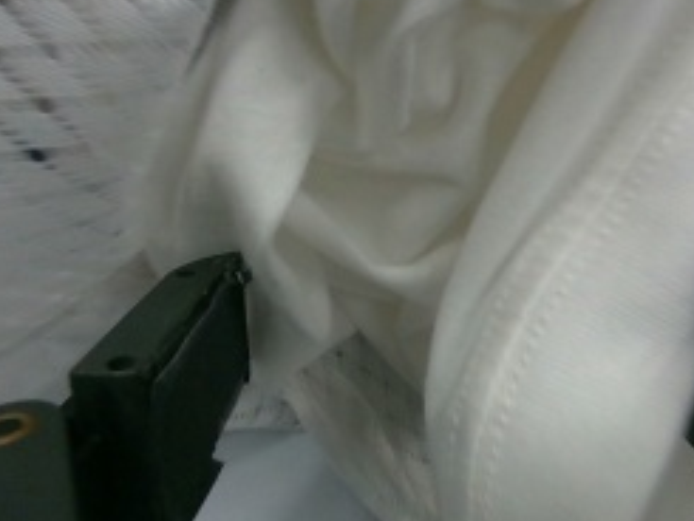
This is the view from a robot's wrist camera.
Operator: Compare the spot at 607,462 with the spot at 389,477: which one is closer to the camera? Answer in a sentence.
Robot: The spot at 607,462 and the spot at 389,477 differ in depth, and the closer of them is the spot at 607,462.
Operator: What's the camera's distance to the spot at 423,9? Answer in a sentence.
Robot: Relative to the camera, the spot at 423,9 sits at a depth of 7.8 cm.
Operator: What's the as-the-crow-flies distance from the spot at 488,250 to the spot at 389,477? Answer in a sentence.
Robot: The vector from the spot at 488,250 to the spot at 389,477 has a length of 5.6 cm.
